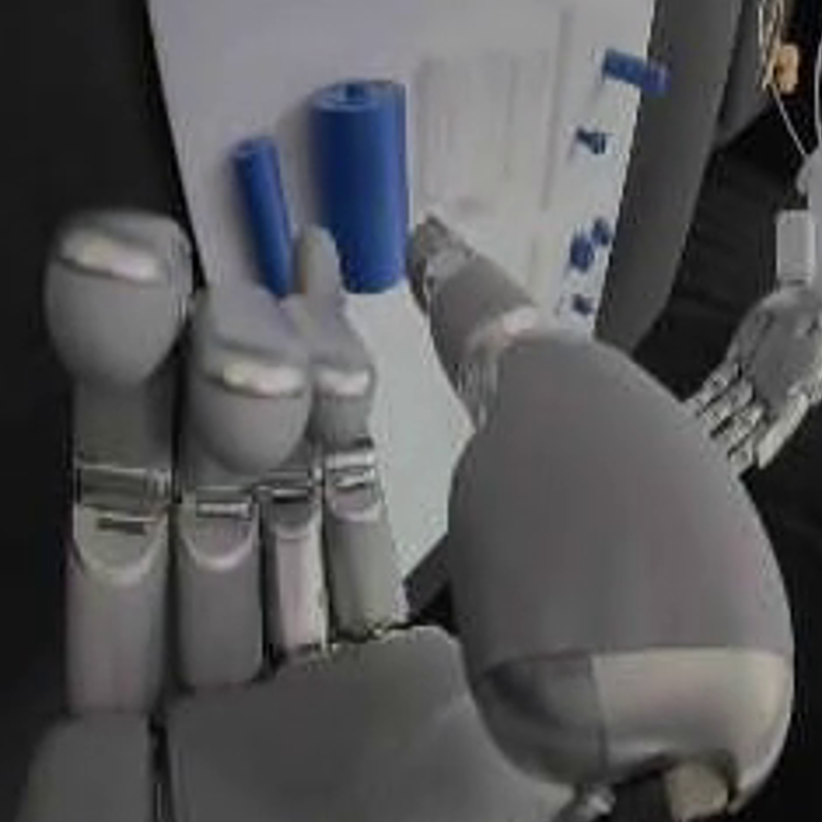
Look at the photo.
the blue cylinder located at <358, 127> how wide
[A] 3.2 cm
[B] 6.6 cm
A
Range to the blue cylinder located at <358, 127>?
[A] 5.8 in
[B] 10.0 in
A
